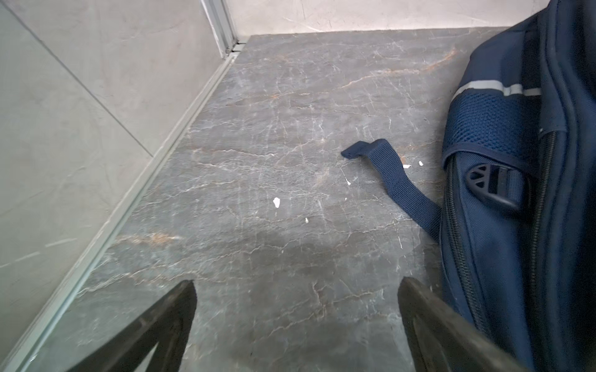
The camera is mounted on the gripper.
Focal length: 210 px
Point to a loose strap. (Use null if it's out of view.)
[396, 180]
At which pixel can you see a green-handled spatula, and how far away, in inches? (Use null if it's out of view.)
null
